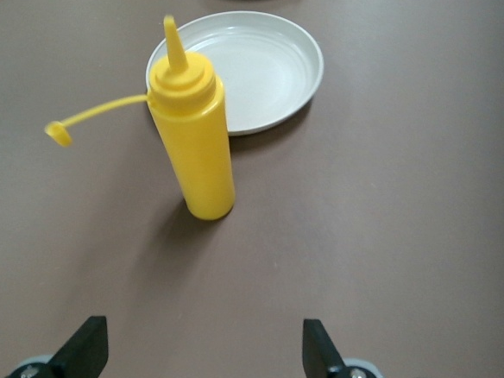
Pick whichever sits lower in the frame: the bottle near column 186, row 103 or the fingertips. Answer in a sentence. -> In the frame, the fingertips appear lower than the bottle near column 186, row 103.
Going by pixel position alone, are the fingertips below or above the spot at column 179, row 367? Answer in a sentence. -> In the picture, the fingertips are above the spot at column 179, row 367.
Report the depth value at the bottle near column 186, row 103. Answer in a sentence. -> From where the picture was taken, the bottle near column 186, row 103 is about 18.6 cm away.
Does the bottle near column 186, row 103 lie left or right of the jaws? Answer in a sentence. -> From the hand's current position, the bottle near column 186, row 103 is to the left.
